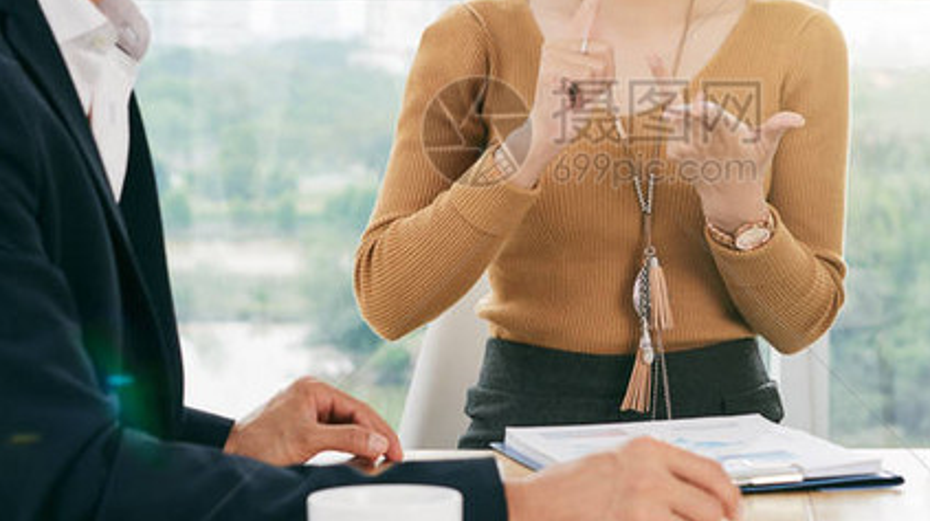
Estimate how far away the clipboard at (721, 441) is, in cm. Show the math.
Endpoints: (499, 454), (878, 454)
Real size ≈ 33.7 cm
Size in pixels = 878 − 499 = 379 px
Focal length ≈ 1650 px
Distance from the camera = focal length × real size / size in pixels = 1650 × 33.7 / 379 = 146.7 cm
